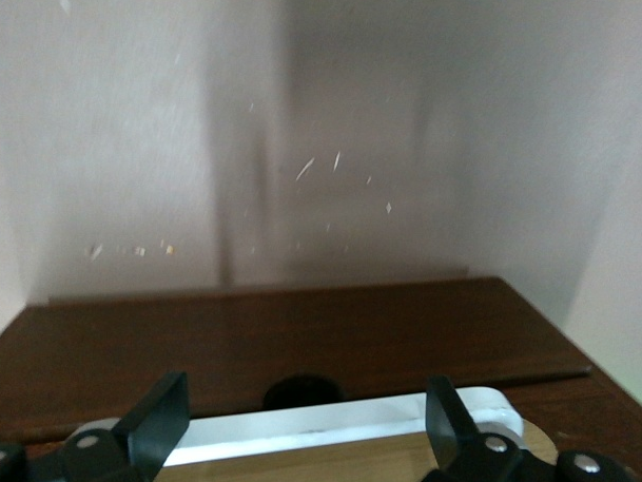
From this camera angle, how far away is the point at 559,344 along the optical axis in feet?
0.809

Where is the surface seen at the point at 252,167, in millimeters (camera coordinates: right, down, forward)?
(-42, -46, 254)

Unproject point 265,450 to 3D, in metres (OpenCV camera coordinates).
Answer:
(-0.020, 0.077, 0.149)

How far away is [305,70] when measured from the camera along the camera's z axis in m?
0.236

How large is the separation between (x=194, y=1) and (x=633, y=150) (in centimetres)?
31.1

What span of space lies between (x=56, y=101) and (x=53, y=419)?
0.163m

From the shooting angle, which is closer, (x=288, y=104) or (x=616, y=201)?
(x=288, y=104)

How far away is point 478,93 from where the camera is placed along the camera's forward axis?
0.258 m

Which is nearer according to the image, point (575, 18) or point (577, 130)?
point (575, 18)

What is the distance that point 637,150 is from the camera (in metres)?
0.295

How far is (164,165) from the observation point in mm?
245

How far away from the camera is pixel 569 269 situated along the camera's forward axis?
330mm

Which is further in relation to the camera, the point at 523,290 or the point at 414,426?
the point at 523,290

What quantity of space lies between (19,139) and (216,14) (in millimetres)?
130

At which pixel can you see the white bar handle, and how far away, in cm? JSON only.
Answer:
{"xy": [343, 418], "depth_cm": 15.7}

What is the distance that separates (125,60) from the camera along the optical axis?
0.219 metres

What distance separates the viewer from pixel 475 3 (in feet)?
0.775

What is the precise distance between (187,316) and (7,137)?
142 millimetres
